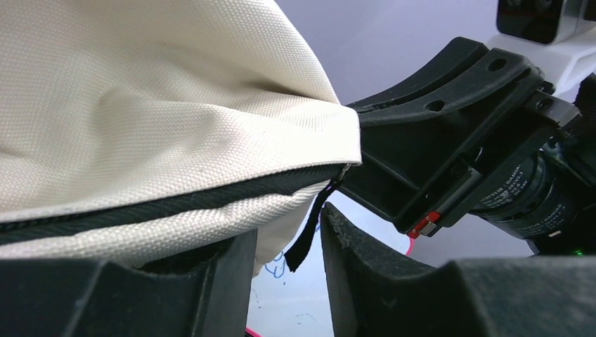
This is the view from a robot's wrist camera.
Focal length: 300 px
Camera-to-spot at pixel [481, 195] range?
=> The z-distance from the camera to the spot at pixel [481, 195] is 15.6 centimeters.
What's the z-distance of the spot at pixel [424, 293] from the camera?
=> From the viewpoint of this photo, the spot at pixel [424, 293] is 4.1 centimeters away.
Which lies at the greater depth: the spot at pixel [442, 41] or the spot at pixel [219, 185]?
=> Ranking the spot at pixel [442, 41] and the spot at pixel [219, 185] by depth, the farther comes out as the spot at pixel [442, 41].
